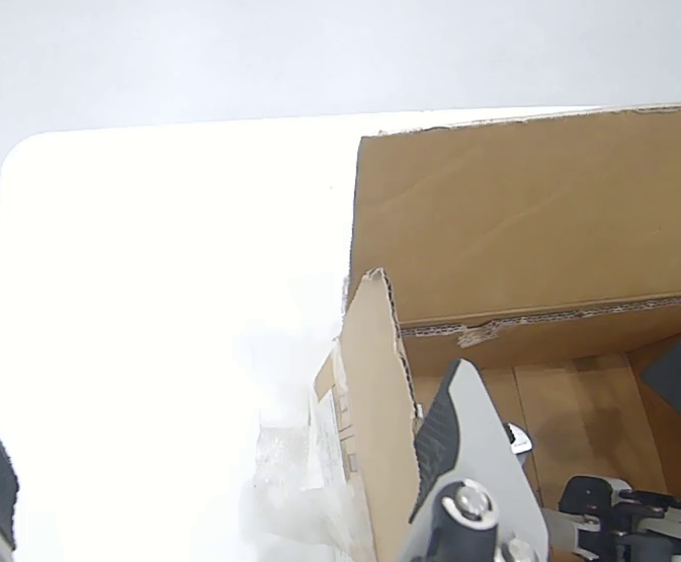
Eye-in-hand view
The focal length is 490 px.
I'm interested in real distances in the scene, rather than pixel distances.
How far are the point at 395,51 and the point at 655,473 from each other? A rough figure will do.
125 cm
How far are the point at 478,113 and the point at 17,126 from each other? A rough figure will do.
118 cm
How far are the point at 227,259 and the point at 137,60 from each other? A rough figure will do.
111 cm
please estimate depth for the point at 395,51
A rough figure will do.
145 cm
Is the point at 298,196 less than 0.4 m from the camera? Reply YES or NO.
NO
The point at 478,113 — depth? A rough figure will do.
61 cm
